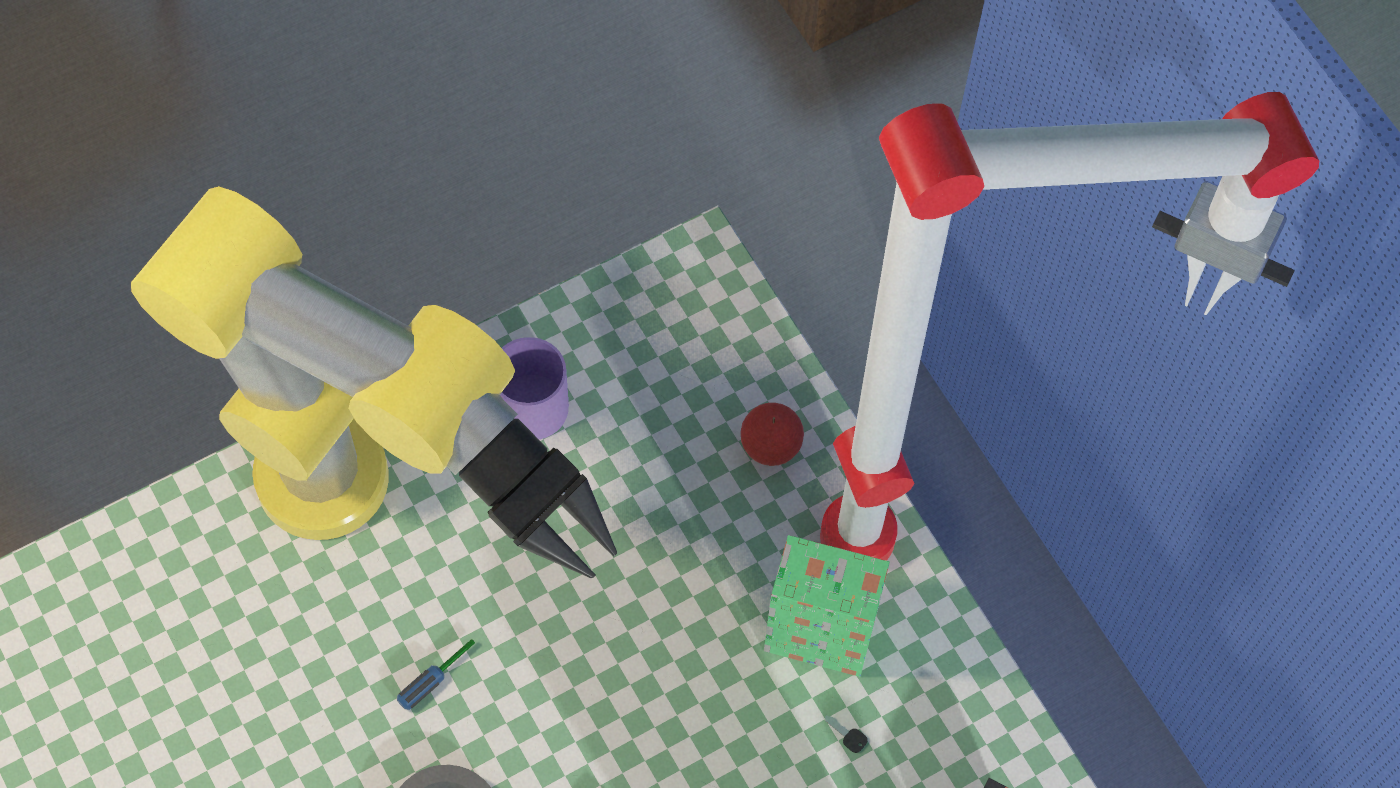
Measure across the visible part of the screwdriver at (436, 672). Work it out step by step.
True size ~ 9.6 cm
Edges: (401, 704), (473, 640)
Size in pixels = sqrt((473 - 401)**2 + (704 - 640)**2) = 96 px
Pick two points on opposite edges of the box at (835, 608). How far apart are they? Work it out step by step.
True size ~ 10.0 cm
Edges: (772, 592), (874, 619)
Size in pixels = sqrt((874 - 772)**2 + (619 - 592)**2) = 106 px
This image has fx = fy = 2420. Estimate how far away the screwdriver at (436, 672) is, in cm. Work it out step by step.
Distance from the camera = focal length * true size / size in pixels = 2420 * 9.6 / 96 = 242.0 cm
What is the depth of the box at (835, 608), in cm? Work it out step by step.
Distance from the camera = focal length * true size / size in pixels = 2420 * 10.0 / 106 = 228.3 cm
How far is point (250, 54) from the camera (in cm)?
354.4
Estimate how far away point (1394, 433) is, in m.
2.227
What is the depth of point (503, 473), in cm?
215.8
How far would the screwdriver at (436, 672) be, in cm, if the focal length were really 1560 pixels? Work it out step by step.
Distance from the camera = focal length * true size / size in pixels = 1560 * 9.6 / 96 = 156.0 cm
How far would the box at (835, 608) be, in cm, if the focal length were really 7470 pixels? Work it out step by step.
Distance from the camera = focal length * true size / size in pixels = 7470 * 10.0 / 106 = 704.7 cm
